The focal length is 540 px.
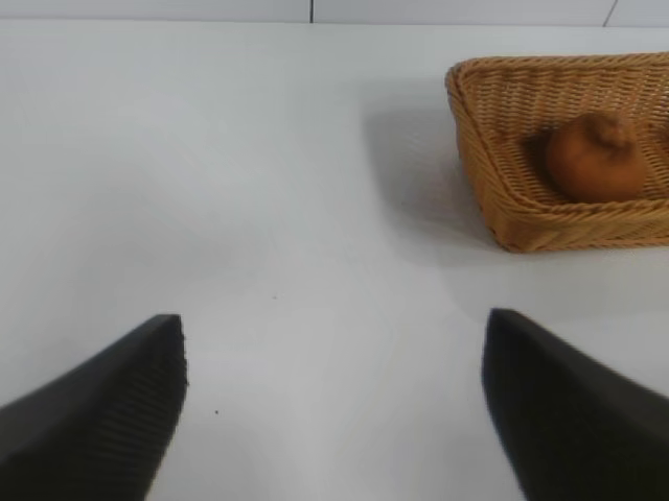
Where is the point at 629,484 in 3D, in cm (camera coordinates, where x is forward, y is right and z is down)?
(6.9, 3.6, 3.2)

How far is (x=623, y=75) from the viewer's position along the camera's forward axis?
535mm

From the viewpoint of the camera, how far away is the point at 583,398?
81mm

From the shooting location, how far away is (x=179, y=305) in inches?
16.41

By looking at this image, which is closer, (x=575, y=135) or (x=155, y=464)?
(x=155, y=464)

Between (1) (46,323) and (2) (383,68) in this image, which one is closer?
(1) (46,323)

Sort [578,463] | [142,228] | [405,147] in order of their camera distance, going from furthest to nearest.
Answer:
[405,147], [142,228], [578,463]

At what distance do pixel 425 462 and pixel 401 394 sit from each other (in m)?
0.048

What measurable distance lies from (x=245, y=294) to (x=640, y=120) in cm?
45.0

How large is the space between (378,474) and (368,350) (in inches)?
3.40

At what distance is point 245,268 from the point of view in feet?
1.450

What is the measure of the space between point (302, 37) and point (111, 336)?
437mm

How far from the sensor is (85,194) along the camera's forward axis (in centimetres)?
47.9

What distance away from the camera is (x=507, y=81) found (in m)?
0.523

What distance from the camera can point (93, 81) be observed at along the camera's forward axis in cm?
58.4

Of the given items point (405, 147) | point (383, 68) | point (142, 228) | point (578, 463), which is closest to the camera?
point (578, 463)

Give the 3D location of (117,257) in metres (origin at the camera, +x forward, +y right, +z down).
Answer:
(0.440, -0.181, 0.020)

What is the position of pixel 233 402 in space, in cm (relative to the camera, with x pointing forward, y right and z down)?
(37.4, -7.4, 11.7)

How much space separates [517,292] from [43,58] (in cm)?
55.4

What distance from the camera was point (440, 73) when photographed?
64.6cm

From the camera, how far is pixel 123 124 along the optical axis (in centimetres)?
54.3

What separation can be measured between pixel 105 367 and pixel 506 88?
0.507 m
